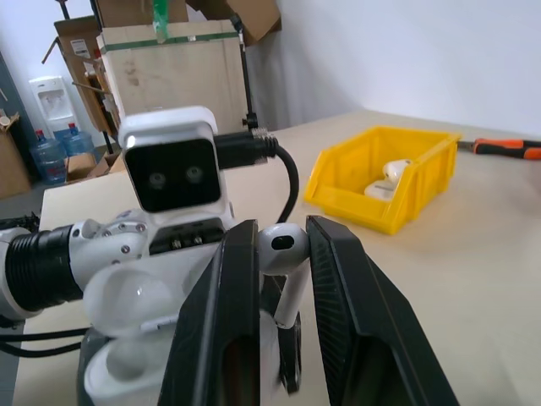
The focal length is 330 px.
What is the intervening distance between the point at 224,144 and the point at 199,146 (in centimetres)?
1.5

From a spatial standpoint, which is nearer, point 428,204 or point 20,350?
point 20,350

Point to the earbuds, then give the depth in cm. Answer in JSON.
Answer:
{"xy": [285, 250], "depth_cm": 9.4}

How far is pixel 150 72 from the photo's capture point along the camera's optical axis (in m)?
0.867

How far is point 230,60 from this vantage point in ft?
3.141

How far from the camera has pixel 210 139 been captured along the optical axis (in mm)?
150

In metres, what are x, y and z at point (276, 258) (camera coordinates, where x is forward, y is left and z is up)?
(0.094, -0.003, -0.016)

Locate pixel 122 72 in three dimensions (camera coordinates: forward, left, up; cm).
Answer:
(84.2, 36.5, 32.9)

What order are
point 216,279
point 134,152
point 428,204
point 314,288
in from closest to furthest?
1. point 216,279
2. point 314,288
3. point 134,152
4. point 428,204

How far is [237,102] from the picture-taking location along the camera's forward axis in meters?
1.013

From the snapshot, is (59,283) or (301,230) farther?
(59,283)

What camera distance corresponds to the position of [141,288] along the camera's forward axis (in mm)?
119

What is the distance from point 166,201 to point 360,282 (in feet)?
0.390

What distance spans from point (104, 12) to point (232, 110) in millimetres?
475

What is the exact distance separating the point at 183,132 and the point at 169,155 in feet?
0.038

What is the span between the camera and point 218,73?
3.122 feet

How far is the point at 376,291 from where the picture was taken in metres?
0.065

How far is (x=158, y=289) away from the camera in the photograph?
0.121 m
